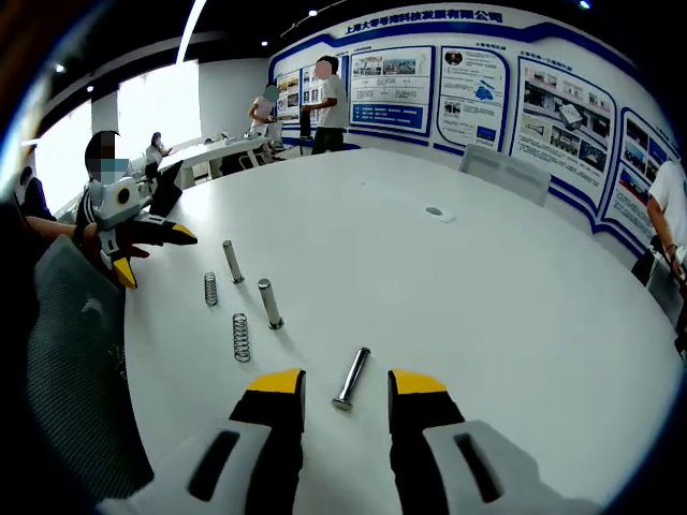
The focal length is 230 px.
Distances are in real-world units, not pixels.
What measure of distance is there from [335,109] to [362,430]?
7.901 ft

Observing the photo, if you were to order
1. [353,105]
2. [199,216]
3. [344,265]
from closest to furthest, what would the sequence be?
[344,265]
[199,216]
[353,105]

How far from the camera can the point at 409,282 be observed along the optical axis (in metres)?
0.279

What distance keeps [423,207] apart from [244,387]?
1.551 ft

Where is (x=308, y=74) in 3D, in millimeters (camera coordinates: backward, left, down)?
(-2597, 619, -3024)

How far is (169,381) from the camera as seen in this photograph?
0.486 feet

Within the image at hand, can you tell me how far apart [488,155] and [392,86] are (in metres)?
1.867

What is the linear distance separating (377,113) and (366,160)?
6.347 ft

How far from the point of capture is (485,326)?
220 mm

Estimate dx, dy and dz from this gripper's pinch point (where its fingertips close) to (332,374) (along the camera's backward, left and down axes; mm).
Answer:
(-54, 17, 33)

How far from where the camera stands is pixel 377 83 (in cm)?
198.5

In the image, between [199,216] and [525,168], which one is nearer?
[199,216]

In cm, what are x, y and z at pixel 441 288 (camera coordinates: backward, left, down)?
(-27.1, -12.0, 2.9)

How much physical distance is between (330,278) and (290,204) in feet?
0.854

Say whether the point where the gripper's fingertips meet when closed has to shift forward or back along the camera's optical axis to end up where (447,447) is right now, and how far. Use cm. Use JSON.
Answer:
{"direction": "back", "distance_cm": 8.0}

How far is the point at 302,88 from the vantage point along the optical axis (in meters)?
2.860

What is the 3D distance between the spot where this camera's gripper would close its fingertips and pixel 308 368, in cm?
7.6

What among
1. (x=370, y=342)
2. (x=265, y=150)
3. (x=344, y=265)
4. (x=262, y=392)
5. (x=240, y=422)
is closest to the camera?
(x=240, y=422)

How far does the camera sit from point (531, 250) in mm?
363

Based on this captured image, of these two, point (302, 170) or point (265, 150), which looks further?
point (265, 150)

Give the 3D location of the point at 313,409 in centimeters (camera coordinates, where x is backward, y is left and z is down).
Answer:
(-15.3, 2.7, 11.5)

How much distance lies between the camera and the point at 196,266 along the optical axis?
11.47 inches

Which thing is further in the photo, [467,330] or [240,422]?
[467,330]

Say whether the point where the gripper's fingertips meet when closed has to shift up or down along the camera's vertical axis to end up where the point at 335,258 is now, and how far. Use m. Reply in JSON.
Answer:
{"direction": "up", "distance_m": 0.072}

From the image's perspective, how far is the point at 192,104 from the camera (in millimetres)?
2634

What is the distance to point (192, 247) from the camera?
333 millimetres

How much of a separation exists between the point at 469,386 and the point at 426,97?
8.088 ft
